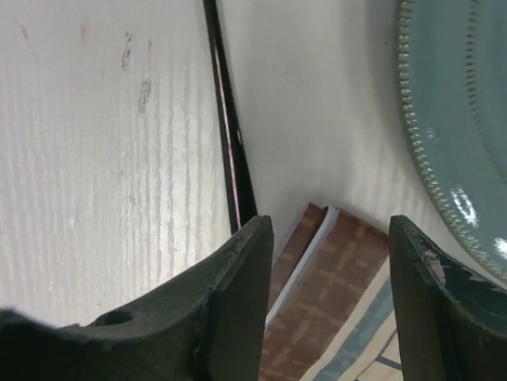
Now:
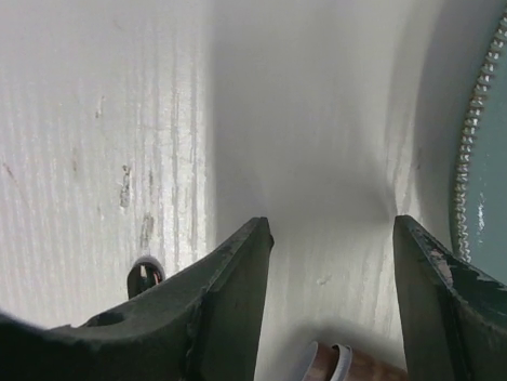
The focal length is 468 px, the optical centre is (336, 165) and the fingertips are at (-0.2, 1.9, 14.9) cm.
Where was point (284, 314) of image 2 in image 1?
[278, 178]
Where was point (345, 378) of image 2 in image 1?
[332, 227]
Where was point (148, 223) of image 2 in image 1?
[146, 87]
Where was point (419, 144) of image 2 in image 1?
[372, 27]
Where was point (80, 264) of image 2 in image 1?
[85, 124]
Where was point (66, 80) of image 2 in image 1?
out of view
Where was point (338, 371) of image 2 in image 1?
[326, 224]
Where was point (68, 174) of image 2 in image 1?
[77, 38]
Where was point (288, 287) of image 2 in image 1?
[278, 152]
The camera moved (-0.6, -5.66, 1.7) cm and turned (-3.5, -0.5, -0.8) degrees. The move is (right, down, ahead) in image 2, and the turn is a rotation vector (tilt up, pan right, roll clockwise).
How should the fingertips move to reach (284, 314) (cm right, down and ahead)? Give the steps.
Match in image 1: (278, 178)
Lens distortion: small
With the camera's turn undone = (278, 178) rotated by (3.5, 0.5, 0.8) degrees = (282, 149)
Parallax in y = 149 - 314 = -165 px
Pixels from centre = 149 - 165 = -16 px
Depth = (focal length * move down - pixels from centre * move ahead) / parallax = (468 * (-5.66) - (-16) * 1.7) / (-165) = (-2648.88 - (-27.2)) / (-165) = -2621.68 / (-165) = 15.9 cm
Right of the camera = (x - centre x) * depth / focal length = (284 - 336) * 15.9 / 468 = -1.8 cm
Down from the camera = (y - centre y) * depth / focal length = (314 - 165) * 15.9 / 468 = 5.1 cm
Offset = (right, down, depth) - fingertips = (-1.8, 5.1, 15.9) - (-0.2, 1.9, 14.9) = (-1.6, 3.2, 1.0) cm
If I closed now, would that point be between the fingertips? no
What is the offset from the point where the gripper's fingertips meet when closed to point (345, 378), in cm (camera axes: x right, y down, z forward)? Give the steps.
Match in image 1: (332, 227)
Lens distortion: small
With the camera's turn undone = (332, 227) rotated by (3.5, 0.5, 0.8) degrees = (335, 198)
Parallax in y = 198 - 378 = -180 px
Pixels from centre = 198 - 165 = 33 px
Depth = (focal length * move down - pixels from centre * move ahead) / parallax = (468 * (-5.66) - 33 * 1.7) / (-180) = (-2648.88 - 56.1) / (-180) = -2704.98 / (-180) = 15.0 cm
Right of the camera = (x - centre x) * depth / focal length = (345 - 336) * 15.0 / 468 = 0.3 cm
Down from the camera = (y - centre y) * depth / focal length = (378 - 165) * 15.0 / 468 = 6.8 cm
Offset = (right, down, depth) - fingertips = (0.3, 6.8, 15.0) - (-0.2, 1.9, 14.9) = (0.5, 4.9, 0.1) cm
If I closed now, would that point be between the fingertips? no
